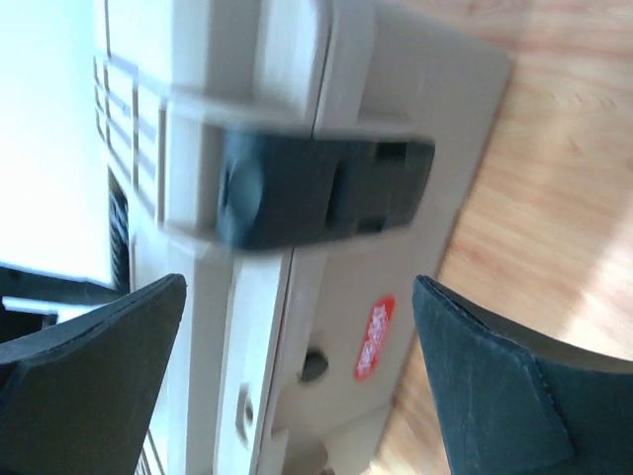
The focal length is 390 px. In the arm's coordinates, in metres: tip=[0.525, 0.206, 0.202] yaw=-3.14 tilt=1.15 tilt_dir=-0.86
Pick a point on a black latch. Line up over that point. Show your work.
Black latch: pixel (309, 190)
Where the gripper would land: (529, 249)
Error right in the picture ≈ 0.004 m
Error up in the picture ≈ 0.036 m
Picture right, in the arm's axes = (cos(yaw), sin(yaw)) = (cos(-3.14), sin(-3.14)) = (-1.000, -0.002)
Picture up, in the arm's axes = (-sin(yaw), cos(yaw)) = (0.002, -1.000)
Move = error right * picture right + error up * picture up = 0.004 * (-1.000, -0.002) + 0.036 * (0.002, -1.000) = (-0.004, -0.036) m
New position = tip + move = (0.525, 0.206) + (-0.004, -0.036) = (0.521, 0.170) m
Length of the move = sqrt((-0.004)^2 + (-0.036)^2) = 0.036 m
Lined up before moving (within 0.02 m)? 0.036 >= 0.02, so no
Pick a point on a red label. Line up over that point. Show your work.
Red label: pixel (377, 331)
Where the gripper would land: (529, 249)
Error right in the picture ≈ -0.075 m
Error up in the picture ≈ -0.065 m
Picture right, in the arm's axes = (cos(yaw), sin(yaw)) = (cos(-3.14), sin(-3.14)) = (-1.000, -0.002)
Picture up, in the arm's axes = (-sin(yaw), cos(yaw)) = (0.002, -1.000)
Move = error right * picture right + error up * picture up = -0.075 * (-1.000, -0.002) + (-0.065) * (0.002, -1.000) = (0.075, 0.065) m
New position = tip + move = (0.525, 0.206) + (0.075, 0.065) = (0.600, 0.271) m
Length of the move = sqrt(0.075^2 + 0.065^2) = 0.099 m
Lined up before moving (within 0.02 m)? 0.099 >= 0.02, so no
